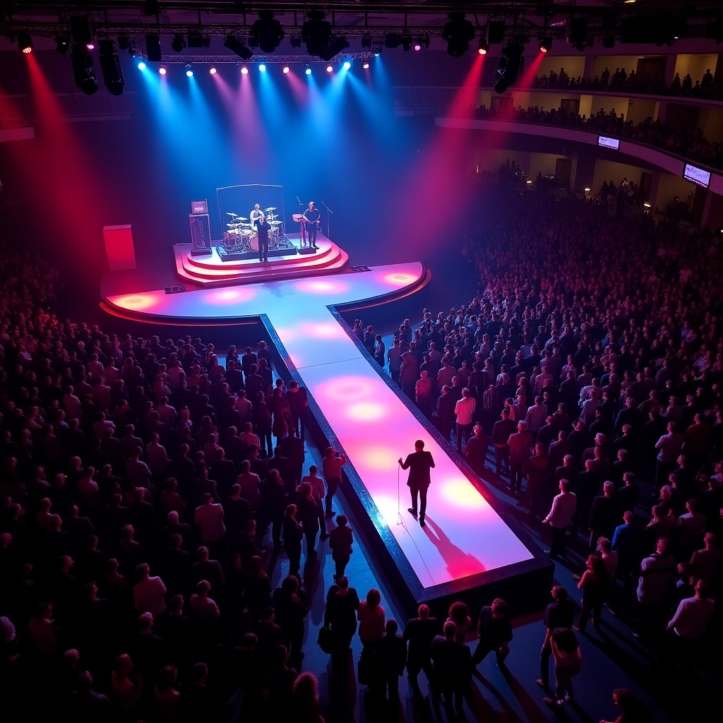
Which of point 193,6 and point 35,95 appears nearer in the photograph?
point 193,6

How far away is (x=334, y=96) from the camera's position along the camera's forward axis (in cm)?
2242

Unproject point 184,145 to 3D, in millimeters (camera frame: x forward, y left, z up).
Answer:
(21297, 6178, 7560)

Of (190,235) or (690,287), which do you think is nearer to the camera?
(690,287)

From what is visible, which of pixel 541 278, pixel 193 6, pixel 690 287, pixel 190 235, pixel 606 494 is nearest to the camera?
pixel 606 494

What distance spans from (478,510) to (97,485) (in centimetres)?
458

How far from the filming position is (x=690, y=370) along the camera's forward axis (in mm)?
9219

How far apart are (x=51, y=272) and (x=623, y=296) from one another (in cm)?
1342

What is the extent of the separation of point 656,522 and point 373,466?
386 cm

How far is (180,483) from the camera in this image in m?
7.23

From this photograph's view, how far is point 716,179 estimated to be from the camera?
12.7 metres

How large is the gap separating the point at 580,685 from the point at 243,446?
458 centimetres

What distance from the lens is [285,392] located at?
30.5 ft

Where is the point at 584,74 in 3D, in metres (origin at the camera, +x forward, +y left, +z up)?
(21.80, -7.99, 10.26)

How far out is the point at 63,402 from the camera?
28.1 feet

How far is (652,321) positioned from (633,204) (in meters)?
11.1

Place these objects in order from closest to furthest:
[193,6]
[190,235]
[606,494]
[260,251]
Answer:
[606,494], [193,6], [260,251], [190,235]

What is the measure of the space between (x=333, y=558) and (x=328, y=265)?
12.3 metres

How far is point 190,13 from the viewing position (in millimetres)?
14602

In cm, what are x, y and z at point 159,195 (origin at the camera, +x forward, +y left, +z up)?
(2144, 711, 582)

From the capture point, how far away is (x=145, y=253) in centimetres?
2023

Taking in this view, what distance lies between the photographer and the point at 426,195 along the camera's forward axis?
24766mm

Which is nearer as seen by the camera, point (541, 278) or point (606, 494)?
point (606, 494)
